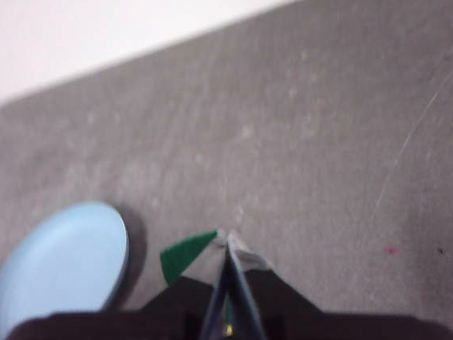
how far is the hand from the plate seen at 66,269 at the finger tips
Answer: Measured from the fingertips, the plate seen at 66,269 is 0.401 metres away.
